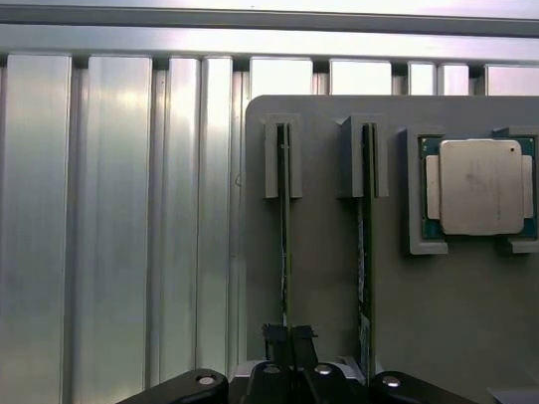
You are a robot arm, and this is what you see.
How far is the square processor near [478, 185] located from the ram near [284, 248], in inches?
3.6 in
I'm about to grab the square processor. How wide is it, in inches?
1.5 in
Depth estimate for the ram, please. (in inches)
6.8 in
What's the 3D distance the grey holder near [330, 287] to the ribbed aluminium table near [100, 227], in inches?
4.5 in
